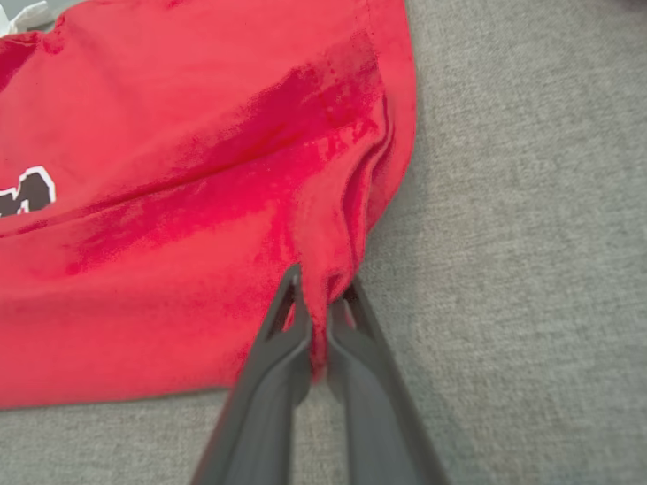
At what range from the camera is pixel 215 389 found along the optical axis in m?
0.12

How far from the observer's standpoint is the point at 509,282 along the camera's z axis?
0.345 ft

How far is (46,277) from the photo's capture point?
0.479 feet

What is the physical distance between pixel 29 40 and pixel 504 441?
1.016ft

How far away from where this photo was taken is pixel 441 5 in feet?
0.49

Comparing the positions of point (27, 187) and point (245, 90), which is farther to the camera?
point (27, 187)

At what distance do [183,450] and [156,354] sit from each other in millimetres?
27

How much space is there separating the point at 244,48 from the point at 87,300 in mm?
111

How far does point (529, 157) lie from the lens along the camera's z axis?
11.6 centimetres

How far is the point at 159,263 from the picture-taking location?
13.3cm

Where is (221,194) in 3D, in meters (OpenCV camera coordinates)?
(-0.032, -0.015, 0.137)

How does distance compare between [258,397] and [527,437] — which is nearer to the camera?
[258,397]

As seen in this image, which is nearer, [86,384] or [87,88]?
[86,384]

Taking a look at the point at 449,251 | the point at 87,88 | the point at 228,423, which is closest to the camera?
the point at 228,423

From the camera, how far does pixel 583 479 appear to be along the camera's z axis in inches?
3.42

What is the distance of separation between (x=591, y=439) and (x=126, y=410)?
0.388 feet

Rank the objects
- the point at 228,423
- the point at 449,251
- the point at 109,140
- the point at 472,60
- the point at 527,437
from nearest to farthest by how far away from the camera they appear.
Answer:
the point at 228,423 < the point at 527,437 < the point at 449,251 < the point at 472,60 < the point at 109,140

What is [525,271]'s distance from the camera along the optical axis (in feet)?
0.34

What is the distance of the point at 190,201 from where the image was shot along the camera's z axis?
13.9cm

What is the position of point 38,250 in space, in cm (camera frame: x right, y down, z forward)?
(-10.1, 0.3, 14.9)

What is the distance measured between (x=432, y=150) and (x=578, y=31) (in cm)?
5.5

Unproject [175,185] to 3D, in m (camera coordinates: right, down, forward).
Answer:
(-0.048, -0.019, 0.141)

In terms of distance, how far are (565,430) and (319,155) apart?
0.303 ft
